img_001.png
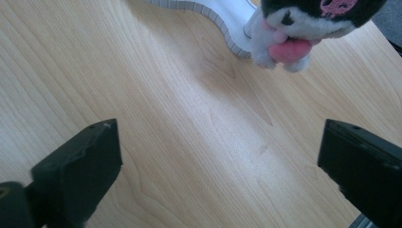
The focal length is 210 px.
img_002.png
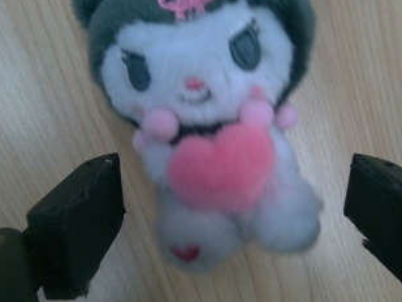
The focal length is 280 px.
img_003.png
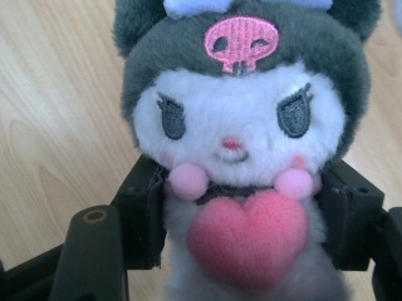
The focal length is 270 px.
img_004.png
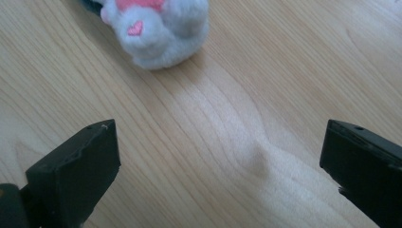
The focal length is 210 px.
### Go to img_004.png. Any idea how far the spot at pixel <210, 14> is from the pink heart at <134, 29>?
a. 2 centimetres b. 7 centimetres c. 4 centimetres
b. 7 centimetres

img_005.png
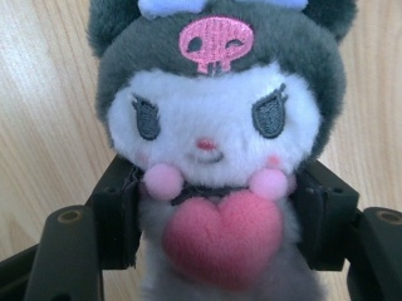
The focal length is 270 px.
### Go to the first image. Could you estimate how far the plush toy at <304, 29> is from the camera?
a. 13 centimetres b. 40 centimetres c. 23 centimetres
a. 13 centimetres

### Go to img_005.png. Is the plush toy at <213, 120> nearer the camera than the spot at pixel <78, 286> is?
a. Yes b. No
b. No

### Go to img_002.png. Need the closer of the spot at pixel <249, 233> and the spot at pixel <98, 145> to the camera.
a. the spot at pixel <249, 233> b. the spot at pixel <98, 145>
a. the spot at pixel <249, 233>

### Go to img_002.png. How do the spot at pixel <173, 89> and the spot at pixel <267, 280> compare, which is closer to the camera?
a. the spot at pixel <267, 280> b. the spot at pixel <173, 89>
b. the spot at pixel <173, 89>

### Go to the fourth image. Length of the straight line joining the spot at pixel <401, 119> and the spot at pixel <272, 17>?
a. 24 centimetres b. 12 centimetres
b. 12 centimetres

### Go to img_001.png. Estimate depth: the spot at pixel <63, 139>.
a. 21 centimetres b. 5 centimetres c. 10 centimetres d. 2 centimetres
a. 21 centimetres

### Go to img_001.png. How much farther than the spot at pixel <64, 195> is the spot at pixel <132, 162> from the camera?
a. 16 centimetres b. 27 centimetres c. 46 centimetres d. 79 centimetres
a. 16 centimetres

